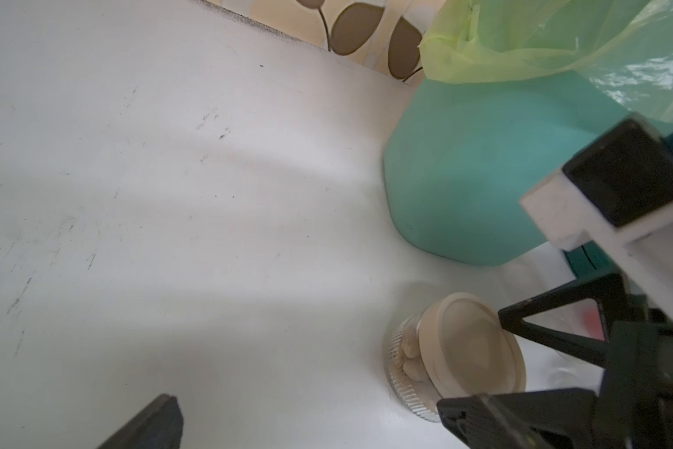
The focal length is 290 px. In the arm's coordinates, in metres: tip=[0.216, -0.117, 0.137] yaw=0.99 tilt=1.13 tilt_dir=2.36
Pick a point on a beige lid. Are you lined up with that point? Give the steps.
Beige lid: at (472, 359)
Spot straight below the gripper: (245, 438)
Error right in the image ~ 0.143 m
Error up in the image ~ 0.045 m
Image right, in the arm's axes = (cos(yaw), sin(yaw)) = (cos(0.99), sin(0.99)) = (0.549, 0.836)
Image up, in the arm's axes = (-sin(yaw), cos(yaw)) = (-0.836, 0.549)
Move = error right * image right + error up * image up = 0.143 * (0.549, 0.836) + 0.045 * (-0.836, 0.549) = (0.041, 0.144) m
Goal = tip + move = (0.216, -0.117) + (0.041, 0.144) = (0.257, 0.027) m
Length of the move = sqrt(0.041**2 + 0.144**2) = 0.150 m
Lined up (within 0.02 m)? 0.150 >= 0.02, so no
